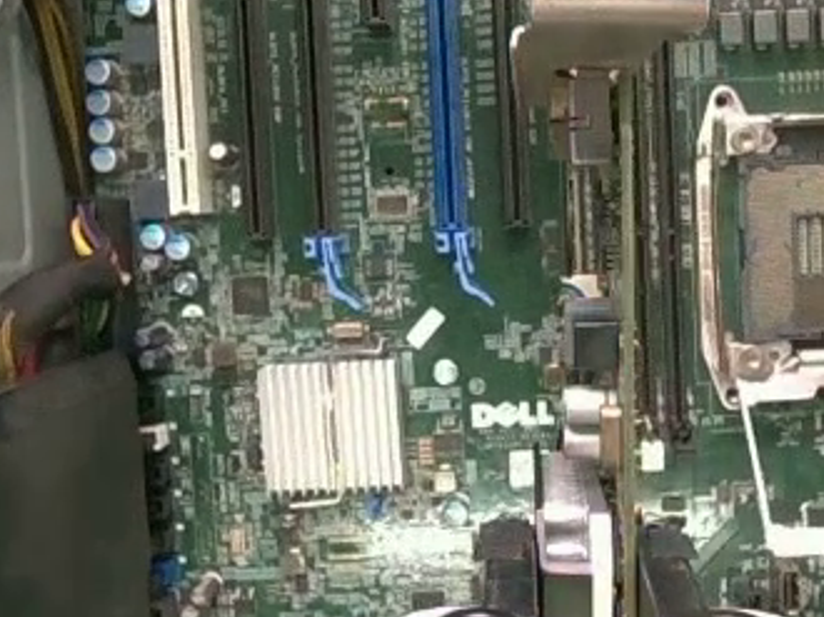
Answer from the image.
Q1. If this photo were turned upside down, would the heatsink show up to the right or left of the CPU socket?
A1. Right.

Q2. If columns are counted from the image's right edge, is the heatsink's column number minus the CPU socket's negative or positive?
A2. Positive.

